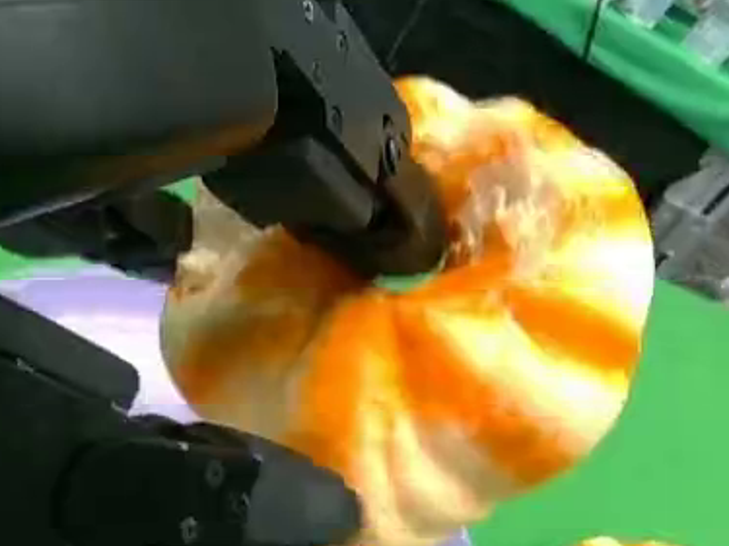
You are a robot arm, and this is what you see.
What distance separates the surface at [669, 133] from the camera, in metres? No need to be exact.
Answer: 0.90 metres
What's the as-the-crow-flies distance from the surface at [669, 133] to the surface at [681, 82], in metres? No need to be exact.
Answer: 0.06 metres
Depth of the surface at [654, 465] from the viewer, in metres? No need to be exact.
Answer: 0.39 metres
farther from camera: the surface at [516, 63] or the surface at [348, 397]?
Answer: the surface at [516, 63]
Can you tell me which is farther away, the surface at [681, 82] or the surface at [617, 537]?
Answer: the surface at [681, 82]
